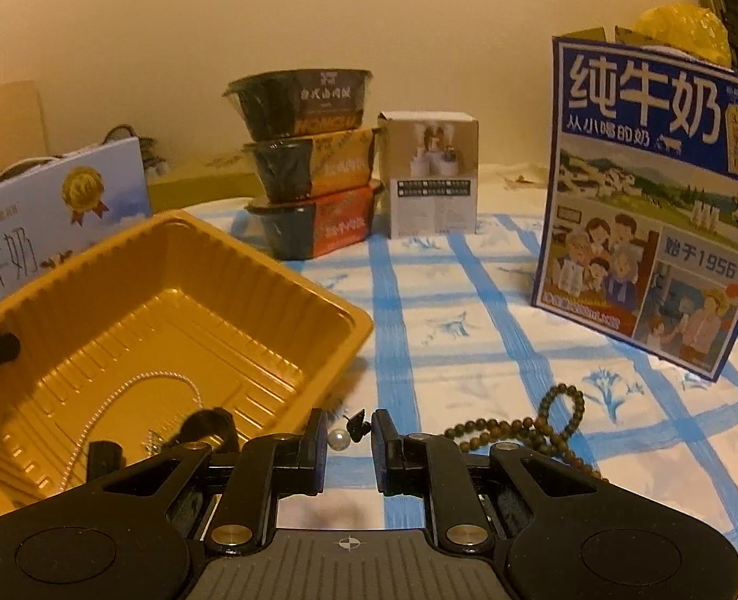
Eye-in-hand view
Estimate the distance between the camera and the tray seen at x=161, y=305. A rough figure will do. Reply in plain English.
The tray seen at x=161, y=305 is at a depth of 323 mm.
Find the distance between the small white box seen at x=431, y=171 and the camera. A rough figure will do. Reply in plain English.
From the lens, the small white box seen at x=431, y=171 is about 552 mm away.
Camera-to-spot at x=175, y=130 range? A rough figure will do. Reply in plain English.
From where the picture was taken, the spot at x=175, y=130 is about 1070 mm away.
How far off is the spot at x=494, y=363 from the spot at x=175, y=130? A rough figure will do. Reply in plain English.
A straight line from the spot at x=175, y=130 to the spot at x=494, y=363 would be 1181 mm long.
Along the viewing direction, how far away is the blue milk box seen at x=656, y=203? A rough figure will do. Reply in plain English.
The distance from the camera to the blue milk box seen at x=656, y=203 comes out to 280 mm.
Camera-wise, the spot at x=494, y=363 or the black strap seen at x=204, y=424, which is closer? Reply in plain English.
Out of the spot at x=494, y=363 and the black strap seen at x=204, y=424, closest to the camera is the black strap seen at x=204, y=424.
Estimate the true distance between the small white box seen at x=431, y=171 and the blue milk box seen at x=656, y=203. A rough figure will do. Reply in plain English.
The small white box seen at x=431, y=171 and the blue milk box seen at x=656, y=203 sit about 332 mm from each other.
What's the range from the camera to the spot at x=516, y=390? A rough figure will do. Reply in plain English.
The distance between the lens and the spot at x=516, y=390 is 293 mm.
